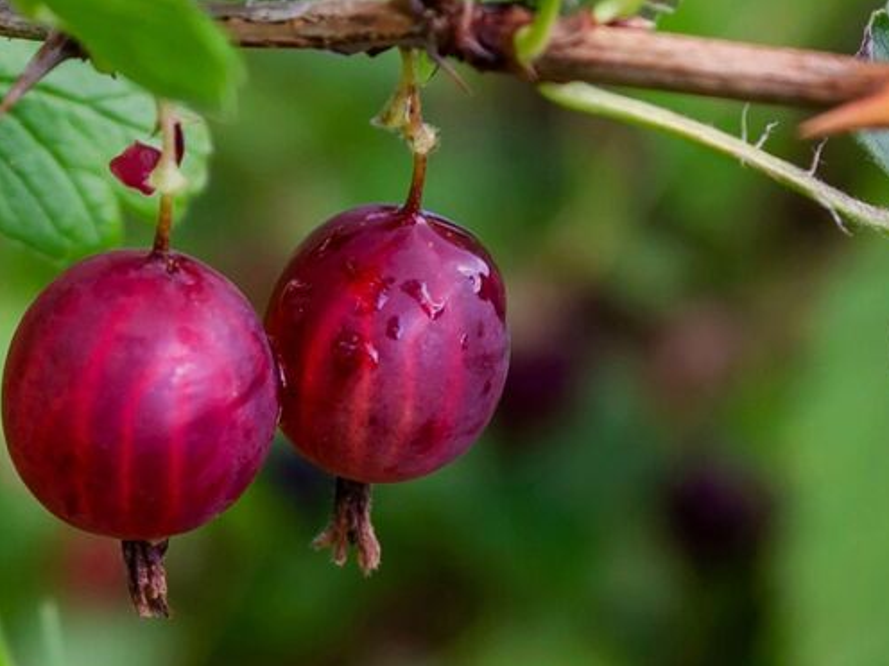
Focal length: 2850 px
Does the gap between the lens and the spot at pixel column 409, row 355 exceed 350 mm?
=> no
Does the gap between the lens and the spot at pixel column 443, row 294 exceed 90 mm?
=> yes
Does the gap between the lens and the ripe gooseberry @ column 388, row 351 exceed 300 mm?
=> no
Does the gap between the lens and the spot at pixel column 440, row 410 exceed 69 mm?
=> yes
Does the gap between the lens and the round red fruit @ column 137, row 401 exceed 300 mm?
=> no
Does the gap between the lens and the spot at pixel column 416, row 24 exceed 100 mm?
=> yes
